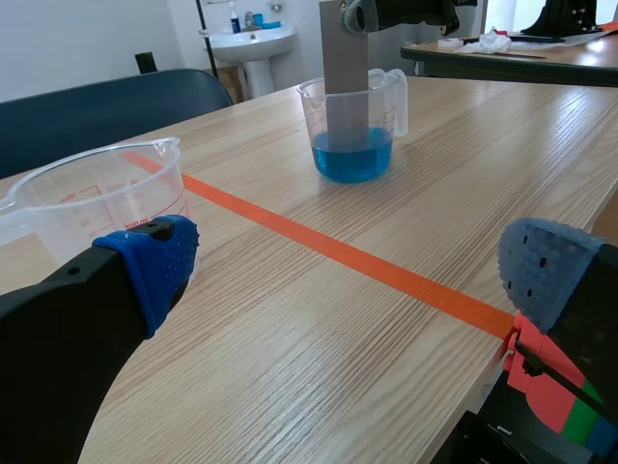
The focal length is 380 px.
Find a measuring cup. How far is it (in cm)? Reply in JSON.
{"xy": [352, 126], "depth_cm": 33.1}
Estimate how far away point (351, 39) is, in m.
0.316
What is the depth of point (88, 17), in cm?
185.1
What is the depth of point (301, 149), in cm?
46.9
